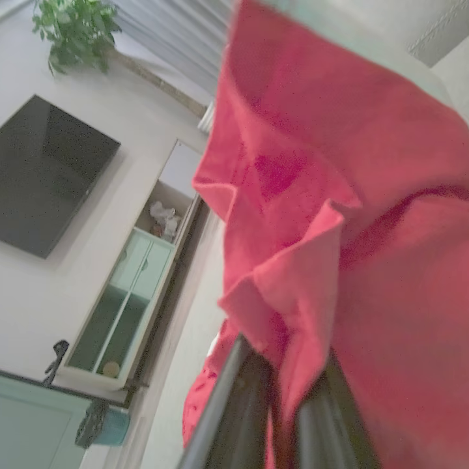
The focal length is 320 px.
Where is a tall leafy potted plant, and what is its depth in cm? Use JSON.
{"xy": [75, 23], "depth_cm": 258.5}
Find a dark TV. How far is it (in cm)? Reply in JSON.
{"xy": [14, 194], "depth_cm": 208.9}
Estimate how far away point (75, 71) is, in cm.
283.6
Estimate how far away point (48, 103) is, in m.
2.50
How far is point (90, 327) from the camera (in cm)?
193.7
